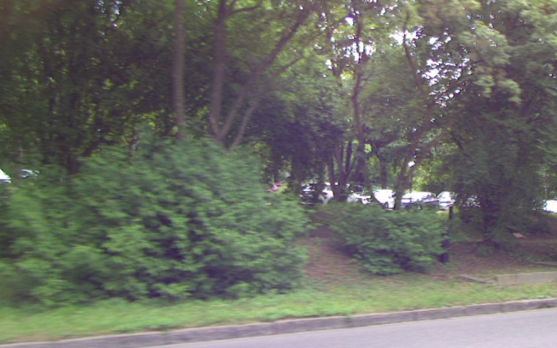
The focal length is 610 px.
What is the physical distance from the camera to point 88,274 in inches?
364

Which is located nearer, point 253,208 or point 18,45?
point 253,208

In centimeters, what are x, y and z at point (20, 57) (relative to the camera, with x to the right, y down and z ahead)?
(-654, -283, 1645)

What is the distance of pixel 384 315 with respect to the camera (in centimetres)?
888

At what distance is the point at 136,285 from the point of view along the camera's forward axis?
9.32 metres

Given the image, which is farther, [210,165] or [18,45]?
[18,45]

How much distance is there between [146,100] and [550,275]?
11423 mm

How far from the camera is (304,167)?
2293cm

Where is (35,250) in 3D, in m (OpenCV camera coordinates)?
(-3.35, 1.03, 8.77)

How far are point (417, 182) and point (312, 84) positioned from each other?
47127 mm

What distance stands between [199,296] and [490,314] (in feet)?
14.6

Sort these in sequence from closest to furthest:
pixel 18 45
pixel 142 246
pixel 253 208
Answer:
pixel 142 246 < pixel 253 208 < pixel 18 45

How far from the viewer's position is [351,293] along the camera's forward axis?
33.1 ft

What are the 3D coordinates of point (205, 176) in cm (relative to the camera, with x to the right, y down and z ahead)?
(-118, 5, 1028)

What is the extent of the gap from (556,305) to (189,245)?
620 centimetres

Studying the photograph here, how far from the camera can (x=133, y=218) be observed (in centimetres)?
921

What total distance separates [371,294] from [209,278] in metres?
2.64

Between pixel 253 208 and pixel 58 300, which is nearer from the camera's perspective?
pixel 58 300

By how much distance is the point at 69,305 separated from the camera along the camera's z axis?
8298 millimetres

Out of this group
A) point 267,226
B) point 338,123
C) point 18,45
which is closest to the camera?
point 267,226

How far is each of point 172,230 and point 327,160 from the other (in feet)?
41.9

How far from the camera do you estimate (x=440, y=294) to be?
9.64 meters

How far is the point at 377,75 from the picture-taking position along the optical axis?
55.1 ft
